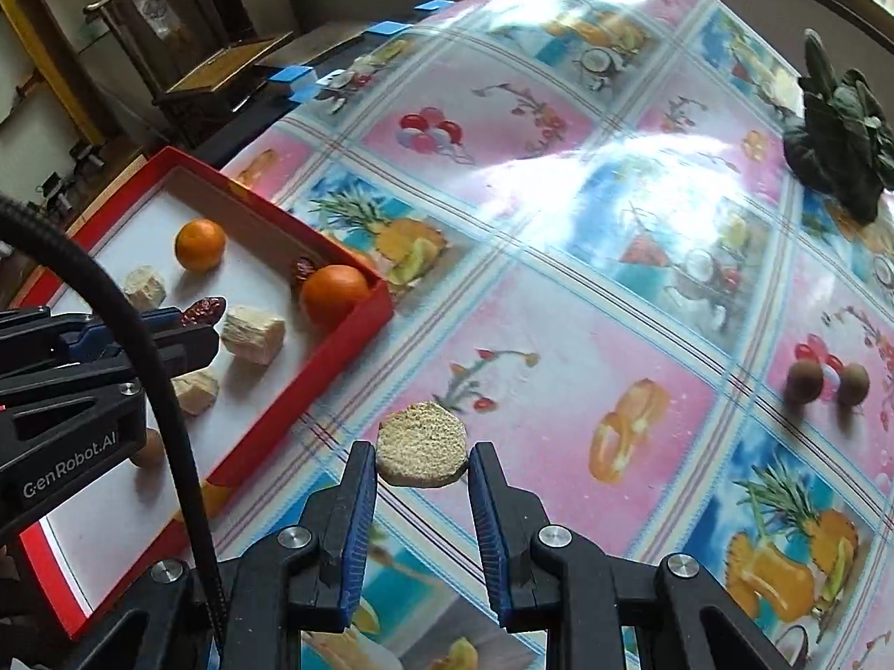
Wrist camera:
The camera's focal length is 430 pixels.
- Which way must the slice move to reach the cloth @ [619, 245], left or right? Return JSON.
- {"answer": "right"}
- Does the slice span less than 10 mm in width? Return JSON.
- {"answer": false}
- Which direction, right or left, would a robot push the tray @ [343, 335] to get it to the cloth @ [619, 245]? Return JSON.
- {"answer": "right"}
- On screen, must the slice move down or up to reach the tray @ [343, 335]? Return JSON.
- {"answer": "up"}
